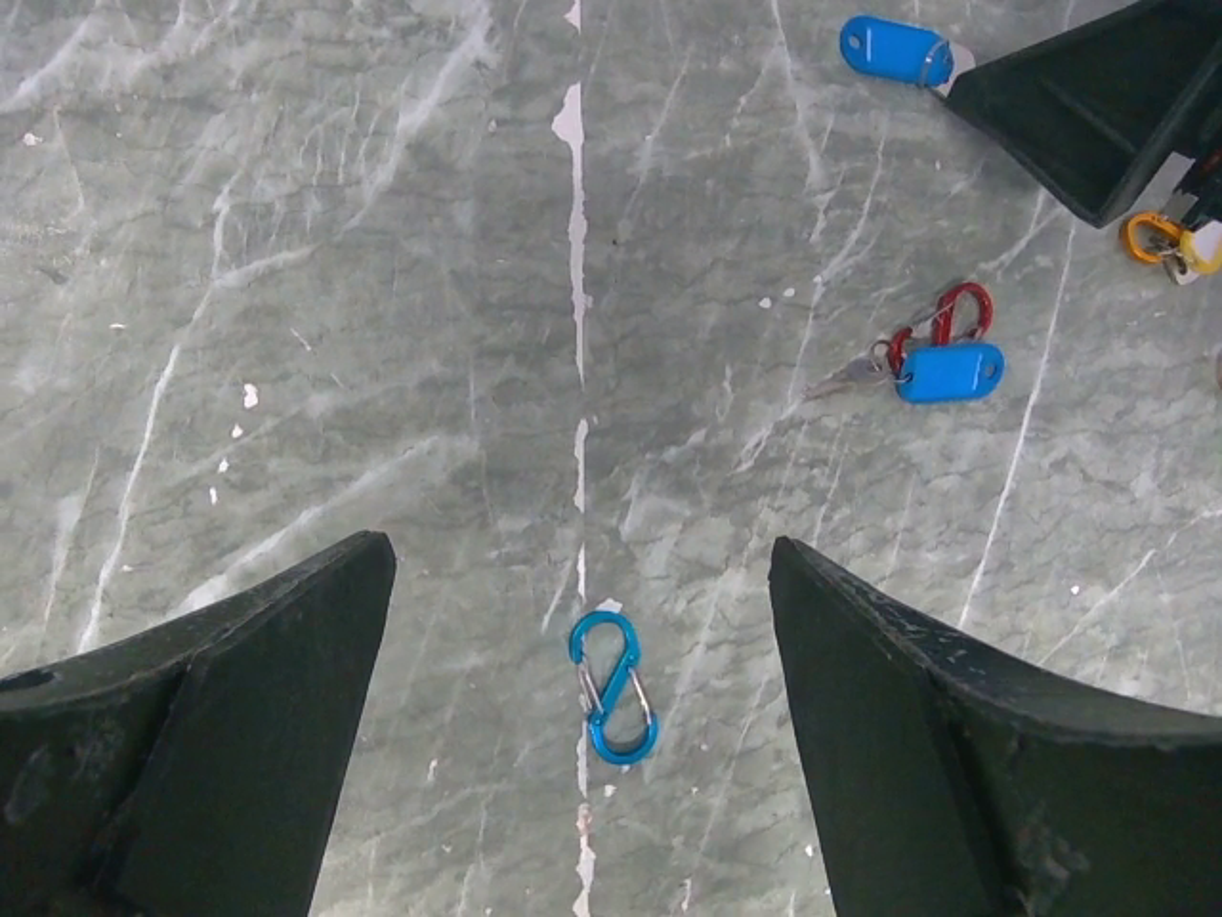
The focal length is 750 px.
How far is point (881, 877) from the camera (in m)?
0.09
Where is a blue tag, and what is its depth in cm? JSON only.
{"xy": [965, 371], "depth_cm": 28.1}
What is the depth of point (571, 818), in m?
0.24
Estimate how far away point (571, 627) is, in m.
0.25
